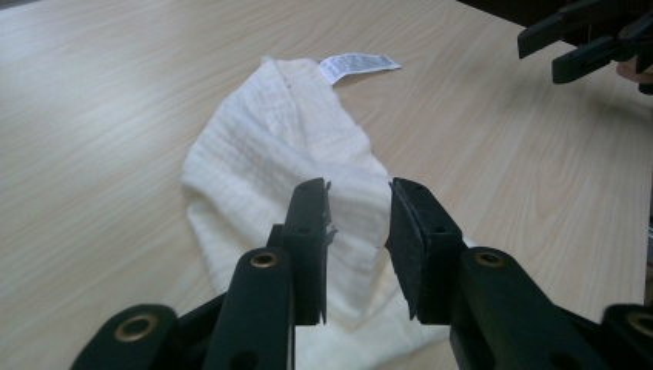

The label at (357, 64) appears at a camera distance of 0.338 meters.
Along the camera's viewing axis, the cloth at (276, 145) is 0.206 meters out.
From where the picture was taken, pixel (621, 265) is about 0.228 meters away.
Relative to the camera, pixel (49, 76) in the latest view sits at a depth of 0.283 meters.
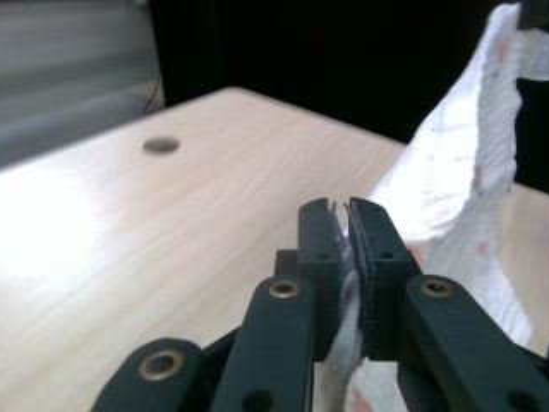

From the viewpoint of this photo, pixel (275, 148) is 0.546 meters away.
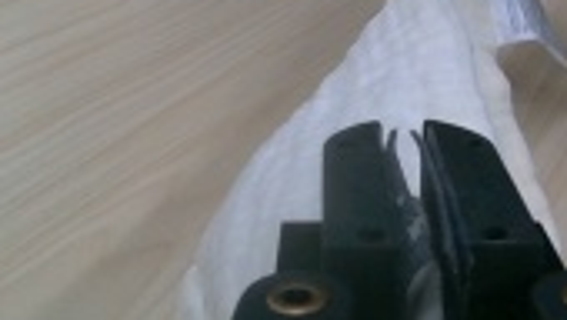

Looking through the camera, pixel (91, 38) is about 0.354 meters away.
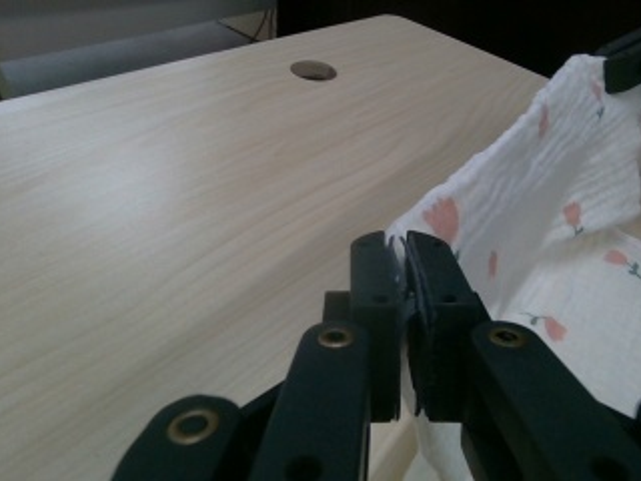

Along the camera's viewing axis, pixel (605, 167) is 0.257 meters out.
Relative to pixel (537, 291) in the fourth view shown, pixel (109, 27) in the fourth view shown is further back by 0.980 meters.
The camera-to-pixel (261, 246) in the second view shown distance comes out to 0.378 meters.
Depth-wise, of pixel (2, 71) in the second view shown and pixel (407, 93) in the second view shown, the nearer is pixel (407, 93) in the second view shown.
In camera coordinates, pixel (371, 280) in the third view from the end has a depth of 0.076 meters.
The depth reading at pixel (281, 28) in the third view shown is 0.384 meters.
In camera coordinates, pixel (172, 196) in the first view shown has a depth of 0.222 meters.
